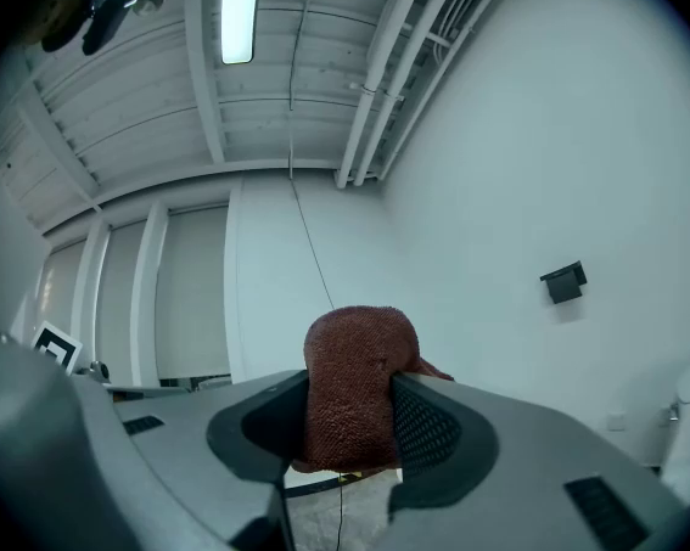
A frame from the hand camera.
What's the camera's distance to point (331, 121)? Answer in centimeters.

150.9

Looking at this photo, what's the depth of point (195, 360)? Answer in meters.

1.143

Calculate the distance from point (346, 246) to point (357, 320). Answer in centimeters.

159.0

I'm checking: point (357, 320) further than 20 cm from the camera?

Nope.

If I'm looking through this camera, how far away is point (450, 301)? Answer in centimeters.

122.7

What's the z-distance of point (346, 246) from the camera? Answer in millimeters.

1657

